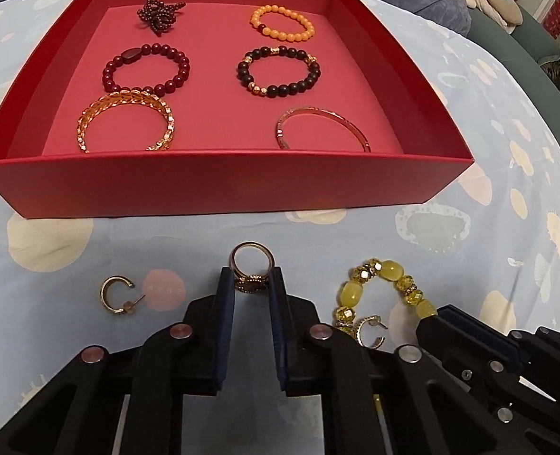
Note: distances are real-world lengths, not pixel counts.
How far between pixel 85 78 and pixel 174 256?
0.15 m

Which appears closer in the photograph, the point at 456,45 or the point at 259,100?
the point at 259,100

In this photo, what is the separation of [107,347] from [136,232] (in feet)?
0.18

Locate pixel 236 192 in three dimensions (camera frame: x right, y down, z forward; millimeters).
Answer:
(-18, -15, 122)

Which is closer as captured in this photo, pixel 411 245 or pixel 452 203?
pixel 411 245

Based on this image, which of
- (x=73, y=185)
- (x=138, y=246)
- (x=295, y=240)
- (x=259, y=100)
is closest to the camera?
(x=73, y=185)

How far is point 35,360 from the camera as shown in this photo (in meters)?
0.09

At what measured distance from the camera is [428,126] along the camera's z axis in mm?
165

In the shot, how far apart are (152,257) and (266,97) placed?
0.13 m

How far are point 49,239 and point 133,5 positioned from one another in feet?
0.80

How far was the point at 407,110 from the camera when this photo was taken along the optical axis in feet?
0.60

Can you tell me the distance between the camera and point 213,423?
0.10m

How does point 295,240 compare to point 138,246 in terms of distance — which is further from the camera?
point 295,240

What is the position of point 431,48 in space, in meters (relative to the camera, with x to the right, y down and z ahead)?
(0.223, -0.243, 0.315)

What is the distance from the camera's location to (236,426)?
0.10m

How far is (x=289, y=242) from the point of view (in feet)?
0.47

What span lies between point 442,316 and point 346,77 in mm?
190

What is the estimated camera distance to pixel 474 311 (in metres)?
0.16

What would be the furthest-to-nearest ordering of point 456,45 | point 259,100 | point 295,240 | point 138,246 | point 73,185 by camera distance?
point 456,45
point 259,100
point 295,240
point 138,246
point 73,185

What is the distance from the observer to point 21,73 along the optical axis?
3.40 inches

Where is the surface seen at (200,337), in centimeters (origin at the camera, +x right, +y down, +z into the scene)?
(-2.3, 3.3, 8.1)

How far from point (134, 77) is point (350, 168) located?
155 millimetres

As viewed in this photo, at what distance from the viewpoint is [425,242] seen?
167 millimetres
